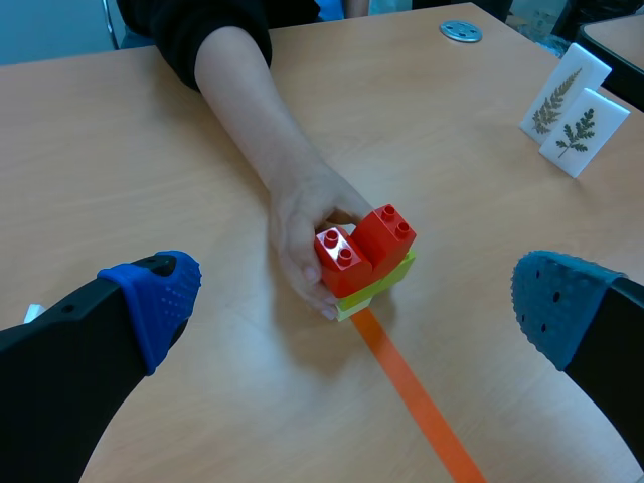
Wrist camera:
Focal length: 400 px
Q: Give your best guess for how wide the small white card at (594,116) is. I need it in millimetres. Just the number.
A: 56
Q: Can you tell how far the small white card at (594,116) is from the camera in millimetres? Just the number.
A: 442
